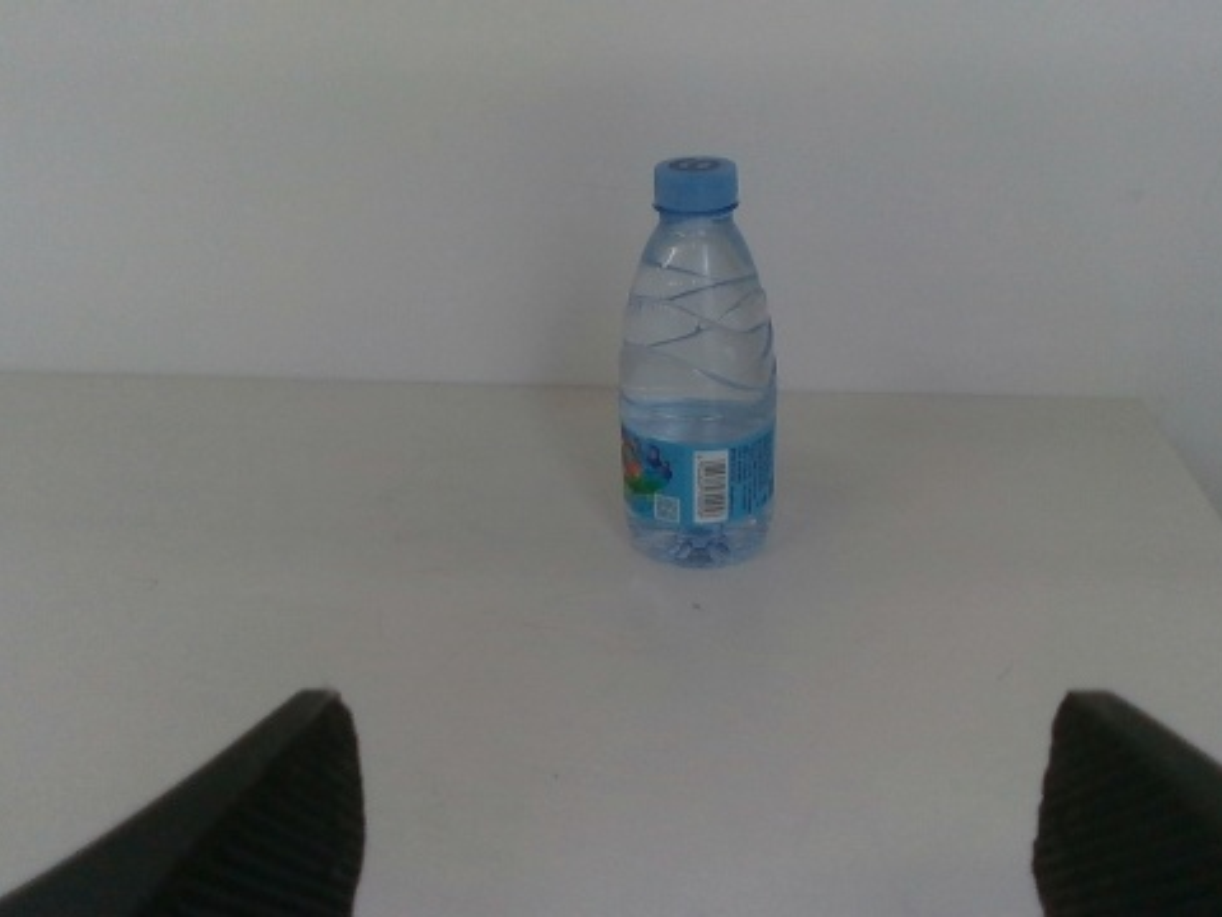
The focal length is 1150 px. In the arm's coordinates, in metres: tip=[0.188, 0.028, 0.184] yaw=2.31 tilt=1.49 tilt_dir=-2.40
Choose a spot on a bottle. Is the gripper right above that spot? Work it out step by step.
Bottle: pixel (693, 355)
Going straight down, the gripper lands: below the image
Offset right in the image: about 0.009 m
Offset up in the image: about 0.333 m
Image right, in the arm's axes = (cos(yaw), sin(yaw)) = (cos(2.31), sin(2.31)) = (-0.674, 0.739)
Image up, in the arm's axes = (-sin(yaw), cos(yaw)) = (-0.739, -0.674)
Move = offset right * image right + offset up * image up = 0.009 * (-0.674, 0.739) + 0.333 * (-0.739, -0.674) = (-0.252, -0.218) m
New position = tip + move = (0.188, 0.028) + (-0.252, -0.218) = (-0.064, -0.190) m
Length of the move = sqrt((-0.252)^2 + (-0.218)^2) = 0.333 m
Lined up (within 0.02 m)? 0.333 >= 0.02, so no
